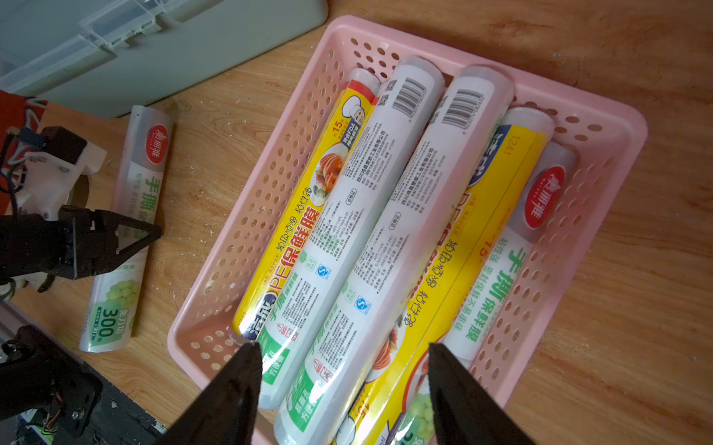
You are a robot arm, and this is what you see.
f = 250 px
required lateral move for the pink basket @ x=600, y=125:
Right.
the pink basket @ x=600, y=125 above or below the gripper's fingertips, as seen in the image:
Above.
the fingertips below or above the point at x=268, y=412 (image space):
Above.
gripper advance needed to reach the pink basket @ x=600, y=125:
5 in.
